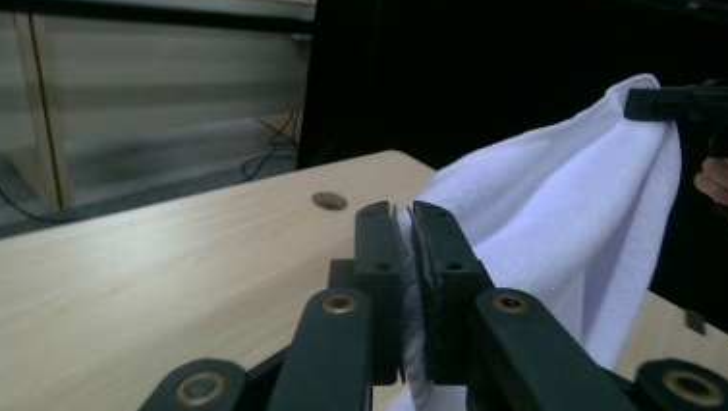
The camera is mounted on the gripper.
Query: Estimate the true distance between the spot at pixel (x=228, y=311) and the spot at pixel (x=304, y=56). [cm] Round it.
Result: Best guess: 177 centimetres.
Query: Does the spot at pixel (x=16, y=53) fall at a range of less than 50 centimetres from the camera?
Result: No
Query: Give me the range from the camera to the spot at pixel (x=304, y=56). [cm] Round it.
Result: 195 centimetres, roughly.
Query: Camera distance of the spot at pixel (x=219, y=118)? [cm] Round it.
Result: 175 centimetres.
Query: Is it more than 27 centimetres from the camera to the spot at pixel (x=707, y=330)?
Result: Yes
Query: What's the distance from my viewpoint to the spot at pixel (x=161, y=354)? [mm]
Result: That's 319 millimetres.
